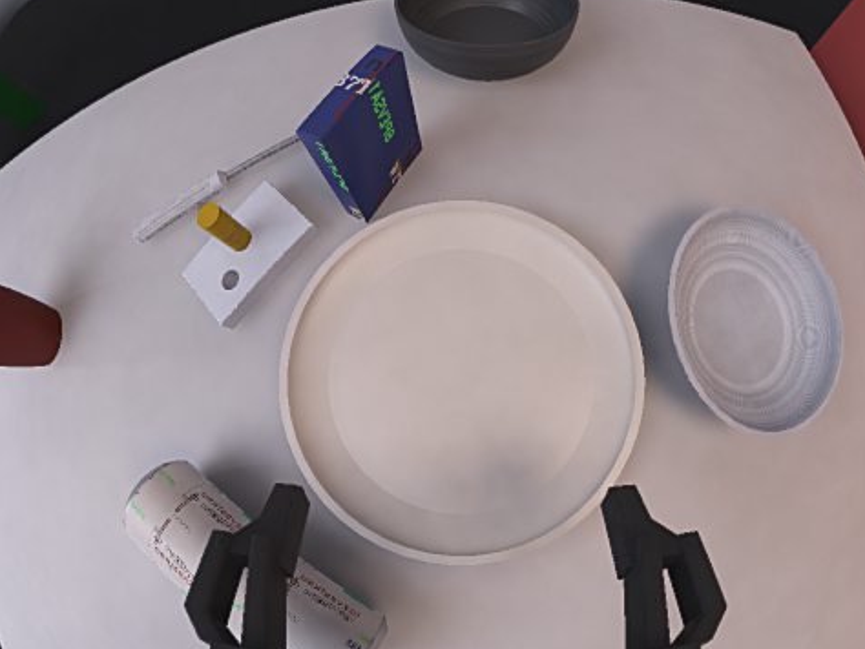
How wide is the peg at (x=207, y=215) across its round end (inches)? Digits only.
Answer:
0.5
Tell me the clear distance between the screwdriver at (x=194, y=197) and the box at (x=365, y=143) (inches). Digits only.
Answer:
1.8
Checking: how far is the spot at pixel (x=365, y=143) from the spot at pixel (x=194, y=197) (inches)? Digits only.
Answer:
5.0
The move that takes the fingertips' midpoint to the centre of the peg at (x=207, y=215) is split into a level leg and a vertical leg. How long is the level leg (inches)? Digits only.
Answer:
6.5
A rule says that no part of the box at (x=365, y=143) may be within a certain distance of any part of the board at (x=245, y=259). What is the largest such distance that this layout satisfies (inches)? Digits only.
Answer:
0.7
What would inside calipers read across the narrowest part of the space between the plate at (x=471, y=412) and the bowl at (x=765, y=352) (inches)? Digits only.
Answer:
0.6
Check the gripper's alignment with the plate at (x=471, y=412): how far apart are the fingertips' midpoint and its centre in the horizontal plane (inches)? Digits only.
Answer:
1.7
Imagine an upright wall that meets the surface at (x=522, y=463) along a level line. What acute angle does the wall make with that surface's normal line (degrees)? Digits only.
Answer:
0
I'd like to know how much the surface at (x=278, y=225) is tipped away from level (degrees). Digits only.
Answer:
0
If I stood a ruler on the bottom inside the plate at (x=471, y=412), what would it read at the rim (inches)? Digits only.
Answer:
0.4
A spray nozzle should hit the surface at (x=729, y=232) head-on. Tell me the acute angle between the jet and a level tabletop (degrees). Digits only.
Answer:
39
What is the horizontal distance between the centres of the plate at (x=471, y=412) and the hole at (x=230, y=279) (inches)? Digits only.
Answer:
5.1
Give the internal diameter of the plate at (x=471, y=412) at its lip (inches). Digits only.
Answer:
6.4
